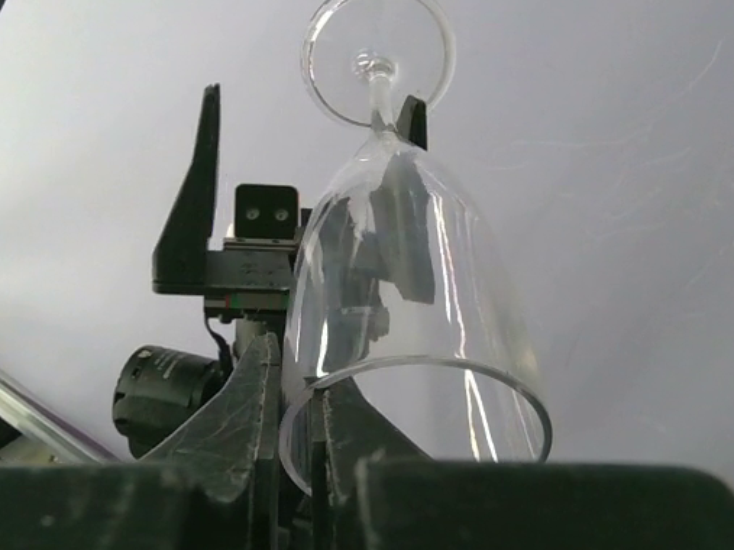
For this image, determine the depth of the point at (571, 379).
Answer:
67.5 cm
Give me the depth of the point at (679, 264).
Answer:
65.3 cm
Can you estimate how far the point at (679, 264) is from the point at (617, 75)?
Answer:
19.6 cm
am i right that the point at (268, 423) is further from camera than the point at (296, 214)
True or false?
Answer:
False
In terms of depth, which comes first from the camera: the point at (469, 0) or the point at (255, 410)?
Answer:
The point at (255, 410)
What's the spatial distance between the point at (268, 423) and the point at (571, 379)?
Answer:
63.0 cm
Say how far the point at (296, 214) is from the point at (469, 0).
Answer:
35.2 cm
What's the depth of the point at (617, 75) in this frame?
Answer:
62.8 cm
